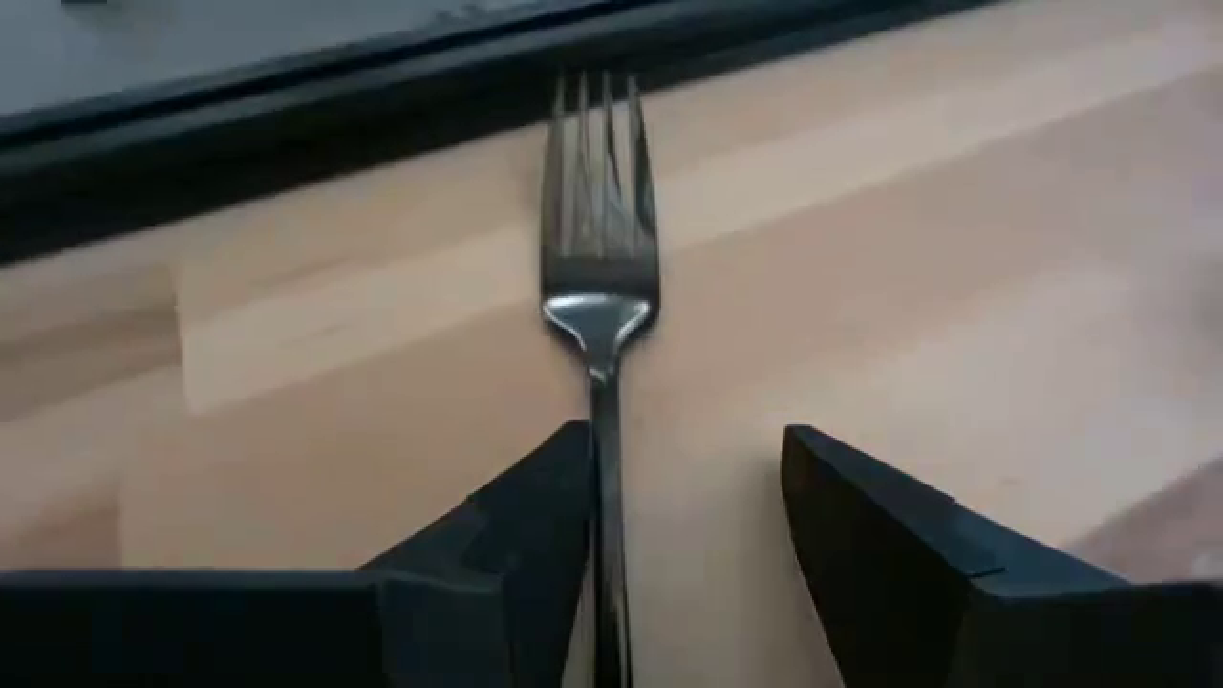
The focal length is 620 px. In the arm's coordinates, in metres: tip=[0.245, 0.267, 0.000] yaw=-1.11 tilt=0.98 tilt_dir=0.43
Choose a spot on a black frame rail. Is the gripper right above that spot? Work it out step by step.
Black frame rail: at (287, 115)
Spot straight below the gripper: (673, 459)
Error right in the picture ≈ -0.085 m
Error up in the picture ≈ 0.072 m
Picture right, in the arm's axes = (cos(yaw), sin(yaw)) = (cos(-1.11), sin(-1.11)) = (0.445, -0.896)
Picture up, in the arm's axes = (-sin(yaw), cos(yaw)) = (0.896, 0.445)
Move = error right · picture right + error up · picture up = -0.085 · (0.445, -0.896) + 0.072 · (0.896, 0.445) = (0.027, 0.108) m
New position = tip + move = (0.245, 0.267) + (0.027, 0.108) = (0.272, 0.375) m
Length of the move = √(0.027² + 0.108²) = 0.111 m
Lined up (within 0.02 m)? 0.111 ≥ 0.02, so no
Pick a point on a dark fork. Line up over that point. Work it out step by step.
Dark fork: at (600, 211)
Spot straight below the gripper: (673, 459)
Error right in the picture ≈ -0.014 m
Error up in the picture ≈ 0.053 m
Picture right, in the arm's axes = (cos(yaw), sin(yaw)) = (cos(-1.11), sin(-1.11)) = (0.445, -0.896)
Picture up, in the arm's axes = (-sin(yaw), cos(yaw)) = (0.896, 0.445)
Move = error right · picture right + error up · picture up = -0.014 · (0.445, -0.896) + 0.053 · (0.896, 0.445) = (0.041, 0.036) m
New position = tip + move = (0.245, 0.267) + (0.041, 0.036) = (0.286, 0.303) m
Length of the move = √(0.041² + 0.036²) = 0.055 m
Already lined up (within 0.02 m)? 0.055 ≥ 0.02, so no
